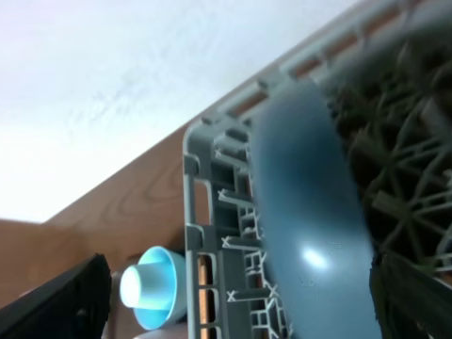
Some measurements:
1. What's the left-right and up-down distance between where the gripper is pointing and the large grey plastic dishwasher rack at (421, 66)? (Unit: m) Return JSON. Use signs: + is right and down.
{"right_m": 0.181, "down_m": -0.039}
